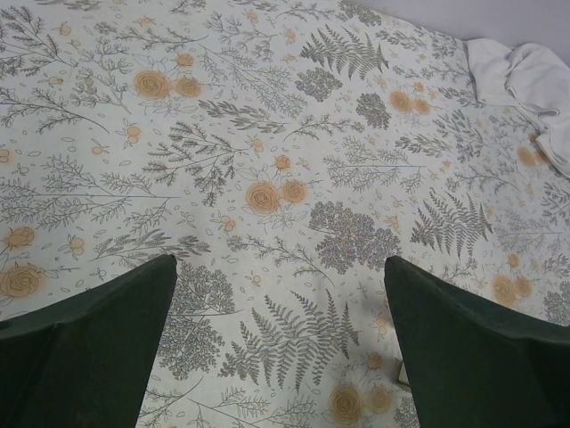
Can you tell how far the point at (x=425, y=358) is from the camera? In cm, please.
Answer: 10.7 centimeters
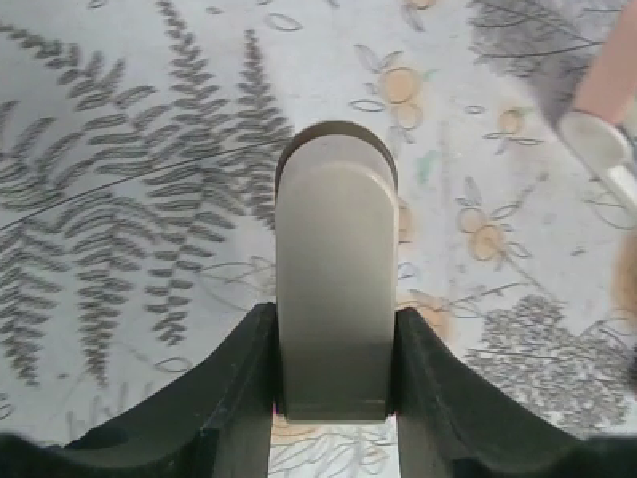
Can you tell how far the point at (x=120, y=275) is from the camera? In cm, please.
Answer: 17.8 centimeters
